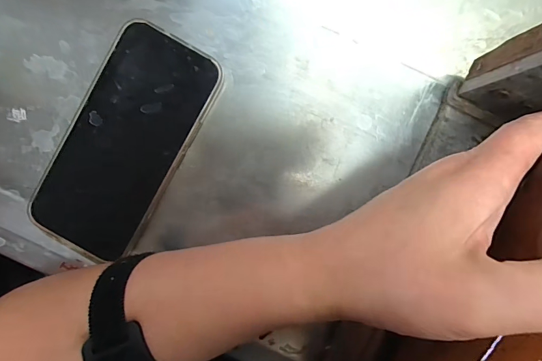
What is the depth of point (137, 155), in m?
0.245
